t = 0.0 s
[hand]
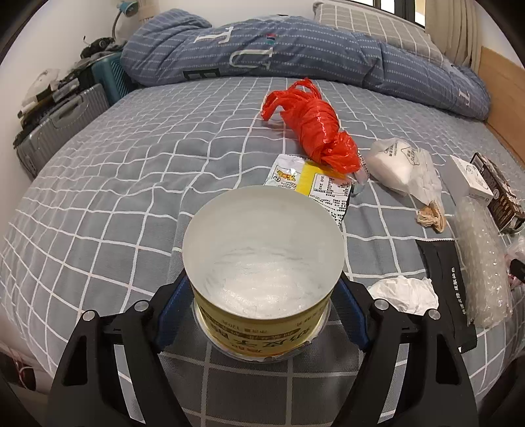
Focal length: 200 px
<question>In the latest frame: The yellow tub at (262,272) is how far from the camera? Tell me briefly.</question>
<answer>About 6.8 centimetres.</answer>
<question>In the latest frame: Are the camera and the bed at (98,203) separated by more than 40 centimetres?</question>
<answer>no</answer>
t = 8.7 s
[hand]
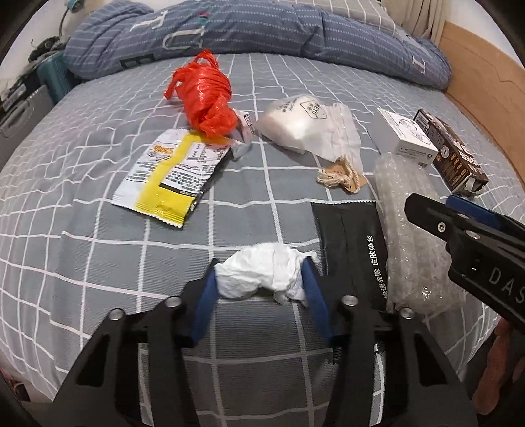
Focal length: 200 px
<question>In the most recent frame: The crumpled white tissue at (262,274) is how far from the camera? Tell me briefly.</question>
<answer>About 10.5 centimetres.</answer>
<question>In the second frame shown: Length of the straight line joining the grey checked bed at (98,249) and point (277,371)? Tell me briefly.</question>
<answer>Just about 14.5 centimetres.</answer>
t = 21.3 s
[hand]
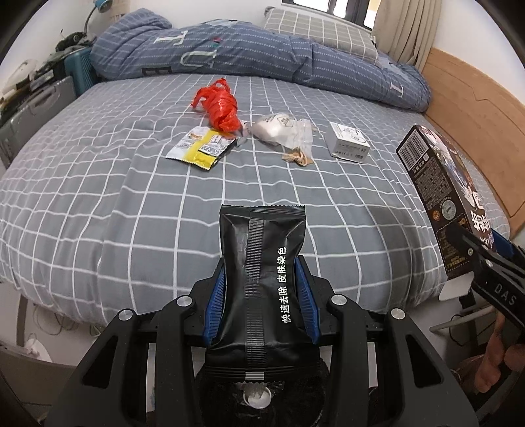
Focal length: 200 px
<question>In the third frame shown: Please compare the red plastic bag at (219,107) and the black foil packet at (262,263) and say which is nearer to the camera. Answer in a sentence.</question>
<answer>The nearer one is the black foil packet.</answer>
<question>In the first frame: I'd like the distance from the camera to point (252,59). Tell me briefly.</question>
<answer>54.5 centimetres or so.</answer>
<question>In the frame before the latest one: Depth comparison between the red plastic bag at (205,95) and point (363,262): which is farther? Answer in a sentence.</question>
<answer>That would be the red plastic bag at (205,95).</answer>
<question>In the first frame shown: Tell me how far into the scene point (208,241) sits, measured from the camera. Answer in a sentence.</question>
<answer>Its depth is about 7.5 centimetres.</answer>
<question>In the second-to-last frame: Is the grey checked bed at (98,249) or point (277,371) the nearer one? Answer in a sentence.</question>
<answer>Point (277,371) is the nearer one.</answer>
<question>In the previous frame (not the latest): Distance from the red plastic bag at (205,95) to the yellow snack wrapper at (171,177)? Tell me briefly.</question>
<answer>About 9.0 centimetres apart.</answer>
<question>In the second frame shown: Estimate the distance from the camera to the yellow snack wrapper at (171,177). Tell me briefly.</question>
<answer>Looks like 14.6 centimetres.</answer>
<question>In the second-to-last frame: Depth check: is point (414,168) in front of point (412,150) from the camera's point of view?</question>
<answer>yes</answer>
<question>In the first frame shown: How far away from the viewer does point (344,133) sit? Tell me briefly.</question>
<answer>About 18.5 centimetres from the camera.</answer>
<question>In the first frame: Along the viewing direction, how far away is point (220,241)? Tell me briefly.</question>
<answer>7.5 centimetres, roughly.</answer>
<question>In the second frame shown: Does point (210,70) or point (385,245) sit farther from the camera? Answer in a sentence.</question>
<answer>It would be point (210,70).</answer>
